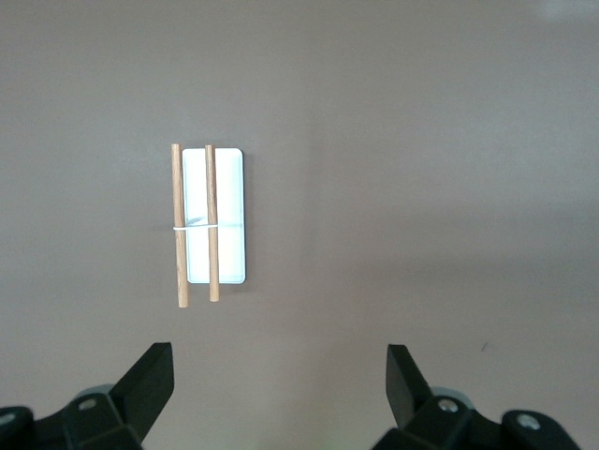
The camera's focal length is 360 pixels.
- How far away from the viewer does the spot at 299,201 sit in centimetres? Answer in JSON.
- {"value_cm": 64.7}
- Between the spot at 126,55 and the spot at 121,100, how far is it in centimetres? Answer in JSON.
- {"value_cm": 7.6}
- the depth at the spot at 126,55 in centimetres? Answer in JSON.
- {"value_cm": 62.1}
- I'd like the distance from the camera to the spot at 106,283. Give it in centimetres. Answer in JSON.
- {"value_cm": 67.3}
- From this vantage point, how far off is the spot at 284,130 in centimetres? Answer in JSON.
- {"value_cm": 63.2}
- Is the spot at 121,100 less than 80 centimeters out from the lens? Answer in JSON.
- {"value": true}
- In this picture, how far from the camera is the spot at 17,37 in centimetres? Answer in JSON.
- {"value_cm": 62.1}
